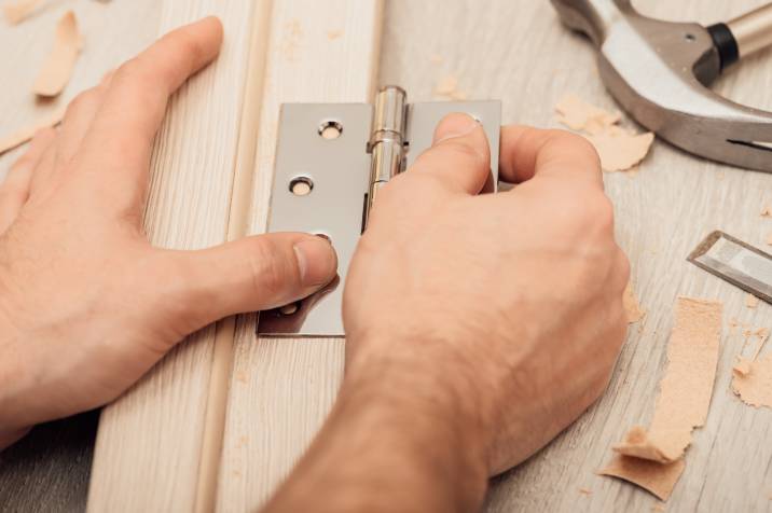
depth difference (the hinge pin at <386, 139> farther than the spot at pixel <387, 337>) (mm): 68
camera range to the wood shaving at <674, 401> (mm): 399
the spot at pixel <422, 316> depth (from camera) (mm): 363
